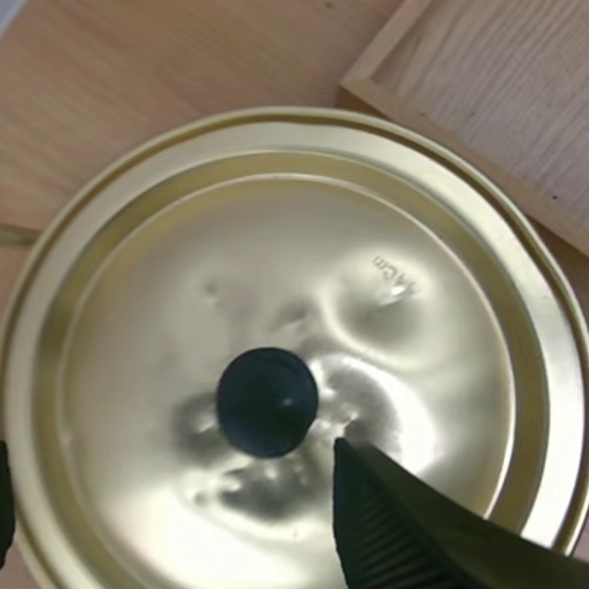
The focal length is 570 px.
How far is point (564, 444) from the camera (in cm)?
14.8
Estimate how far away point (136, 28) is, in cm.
25.5
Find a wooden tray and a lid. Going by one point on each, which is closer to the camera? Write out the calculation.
Wooden tray: pixel (550, 76), depth ≈ 21.9 cm
Lid: pixel (321, 235), depth ≈ 16.7 cm
Comparison: 16.7 < 21.9
Closer to the camera: lid
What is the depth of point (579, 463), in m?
0.146
